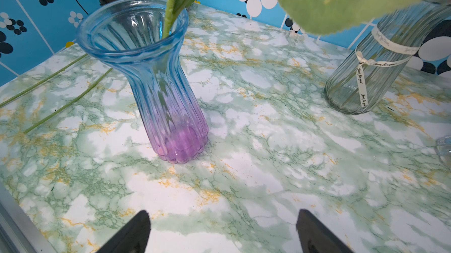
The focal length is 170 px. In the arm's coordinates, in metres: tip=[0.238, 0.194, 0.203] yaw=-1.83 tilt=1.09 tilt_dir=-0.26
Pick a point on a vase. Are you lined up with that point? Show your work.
Vase: pixel (119, 34)
Where the gripper would land, going straight down: (218, 241)
Offset right in the image ≈ -0.113 m
Offset up in the image ≈ 0.170 m
Image right, in the arm's axes = (cos(yaw), sin(yaw)) = (cos(-1.83), sin(-1.83)) = (-0.256, -0.967)
Image up, in the arm's axes = (-sin(yaw), cos(yaw)) = (0.967, -0.256)
Move = offset right × image right + offset up × image up = -0.113 × (-0.256, -0.967) + 0.170 × (0.967, -0.256) = (0.193, 0.066) m
Goal = tip + move = (0.238, 0.194) + (0.193, 0.066) = (0.431, 0.260) m
Distance to move = √(0.193² + 0.066²) = 0.204 m
Lined up (within 0.02 m)? 0.204 ≥ 0.02, so no
